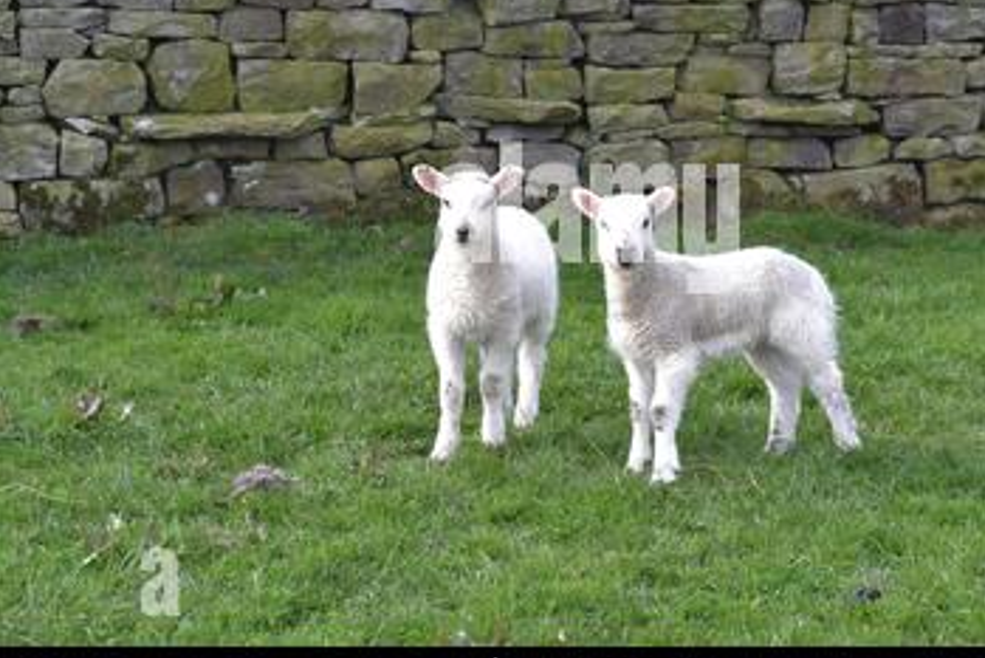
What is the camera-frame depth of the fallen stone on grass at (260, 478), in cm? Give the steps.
Opposite edges: (231, 487), (298, 478)
Actual size across the line of sight ≈ 29.1 cm
Size in pixels = √((298 − 231)² + (487 − 478)²) = 68 px
Focal length ≈ 1850 px
Depth = focal length × actual size ÷ size in pixels = 1850 × 29.1 ÷ 68 = 791.7 cm
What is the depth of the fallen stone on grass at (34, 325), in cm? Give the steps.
Opposite edges: (11, 326), (51, 324)
Actual size across the line of sight ≈ 23.5 cm
Size in pixels = √((51 − 11)² + (326 − 324)²) = 40 px
Depth = focal length × actual size ÷ size in pixels = 1850 × 23.5 ÷ 40 = 1086.9 cm
